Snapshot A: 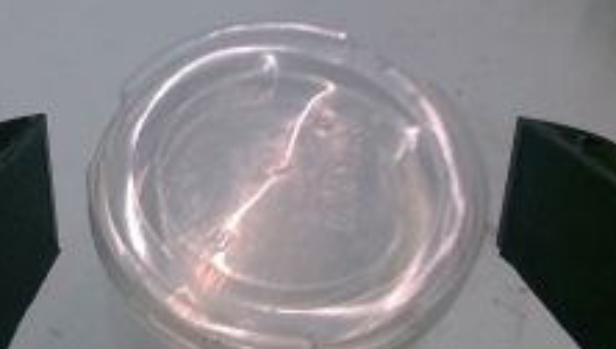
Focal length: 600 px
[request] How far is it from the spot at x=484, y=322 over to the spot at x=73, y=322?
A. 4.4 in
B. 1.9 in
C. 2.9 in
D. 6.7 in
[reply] D
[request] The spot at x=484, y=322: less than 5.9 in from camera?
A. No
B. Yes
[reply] A
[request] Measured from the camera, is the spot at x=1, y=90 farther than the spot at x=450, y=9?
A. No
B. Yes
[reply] A
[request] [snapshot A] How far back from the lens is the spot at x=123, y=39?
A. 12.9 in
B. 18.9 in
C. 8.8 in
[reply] A
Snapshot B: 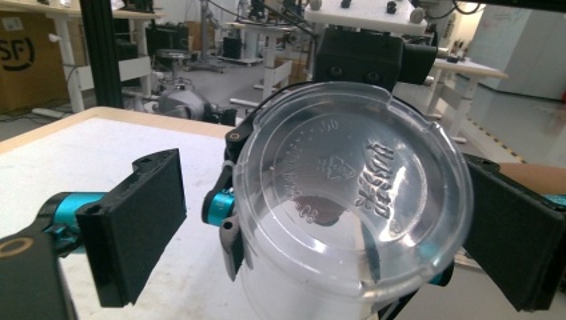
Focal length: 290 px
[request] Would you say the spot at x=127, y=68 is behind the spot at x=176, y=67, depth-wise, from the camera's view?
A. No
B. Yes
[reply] A
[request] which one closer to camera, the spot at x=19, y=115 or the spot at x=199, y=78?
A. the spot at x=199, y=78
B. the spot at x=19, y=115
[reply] B
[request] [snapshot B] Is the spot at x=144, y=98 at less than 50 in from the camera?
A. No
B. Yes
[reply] A
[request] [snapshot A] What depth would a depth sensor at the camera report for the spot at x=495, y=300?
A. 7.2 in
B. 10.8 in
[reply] B
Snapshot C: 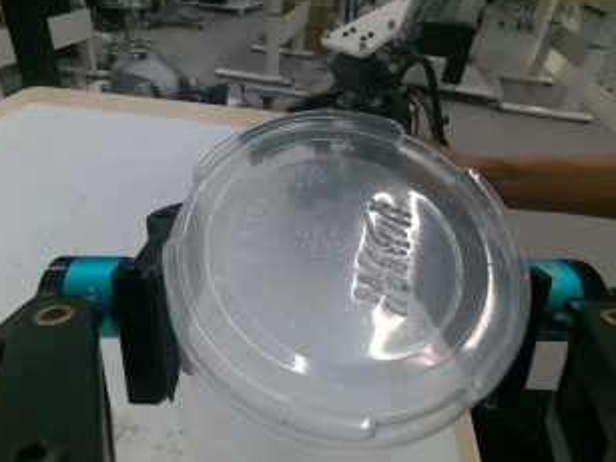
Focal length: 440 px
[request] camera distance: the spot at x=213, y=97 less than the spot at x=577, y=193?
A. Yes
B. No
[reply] B
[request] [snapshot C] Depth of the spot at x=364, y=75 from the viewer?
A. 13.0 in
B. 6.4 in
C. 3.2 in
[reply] A
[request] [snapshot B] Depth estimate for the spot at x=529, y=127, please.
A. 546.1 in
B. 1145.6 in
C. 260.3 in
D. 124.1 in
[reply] D
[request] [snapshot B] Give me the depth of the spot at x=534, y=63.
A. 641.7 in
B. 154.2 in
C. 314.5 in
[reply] B
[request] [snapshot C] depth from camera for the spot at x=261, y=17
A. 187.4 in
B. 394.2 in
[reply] A
